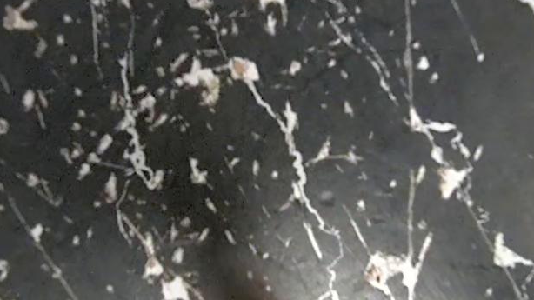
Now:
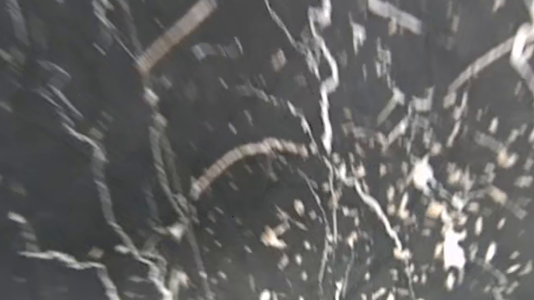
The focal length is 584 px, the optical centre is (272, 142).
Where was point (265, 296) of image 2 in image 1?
[28, 98]
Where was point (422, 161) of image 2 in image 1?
out of view
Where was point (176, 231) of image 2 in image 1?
out of view
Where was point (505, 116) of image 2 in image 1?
out of view
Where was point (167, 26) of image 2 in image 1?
out of view
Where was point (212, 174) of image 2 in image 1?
out of view
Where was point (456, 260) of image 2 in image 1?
out of view
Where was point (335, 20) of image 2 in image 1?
out of view
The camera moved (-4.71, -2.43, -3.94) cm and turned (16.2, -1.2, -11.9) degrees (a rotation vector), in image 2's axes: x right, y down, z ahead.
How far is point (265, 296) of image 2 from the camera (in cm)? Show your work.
Same point in image 1: (28, 98)
Lens distortion: small, but non-square pixels can throw off triangulation
Depth by eye ≈ 16.1 cm
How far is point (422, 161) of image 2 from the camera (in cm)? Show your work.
Same point in image 1: out of view, so can't triangulate
Depth by eye ≈ 16.7 cm
